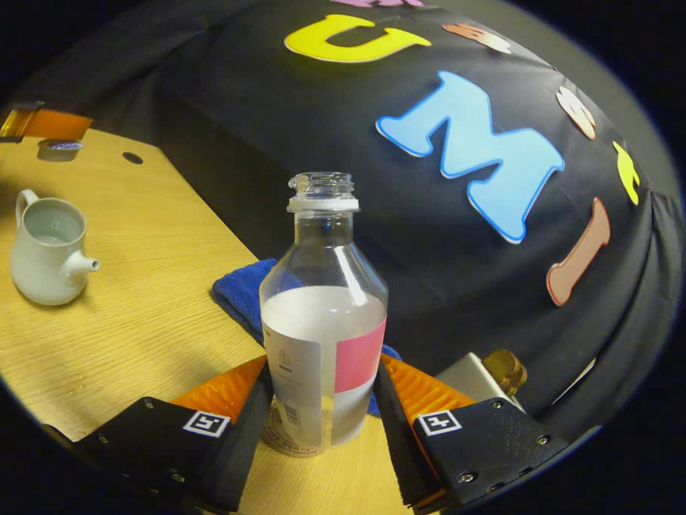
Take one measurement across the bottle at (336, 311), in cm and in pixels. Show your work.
True size ≈ 5.2 cm
Endpoints: (261, 311), (385, 311)
Size in pixels = 385 - 261 = 124 px
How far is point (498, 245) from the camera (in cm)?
37.5
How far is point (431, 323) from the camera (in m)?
0.416
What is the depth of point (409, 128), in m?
0.376
